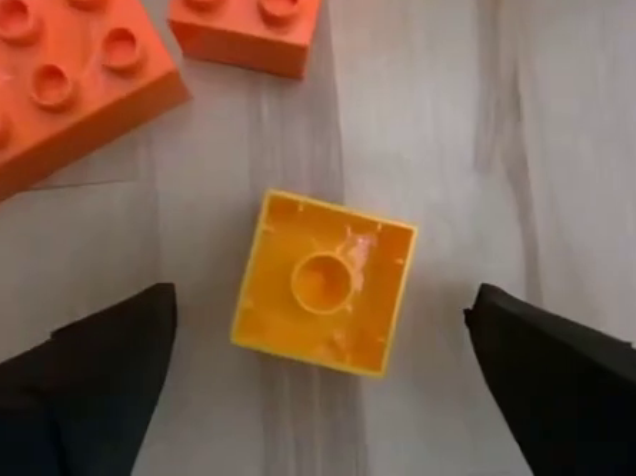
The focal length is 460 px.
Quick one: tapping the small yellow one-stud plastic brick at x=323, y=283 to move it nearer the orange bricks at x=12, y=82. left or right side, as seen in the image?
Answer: right
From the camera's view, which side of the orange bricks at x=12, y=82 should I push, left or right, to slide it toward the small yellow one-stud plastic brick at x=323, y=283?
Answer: left
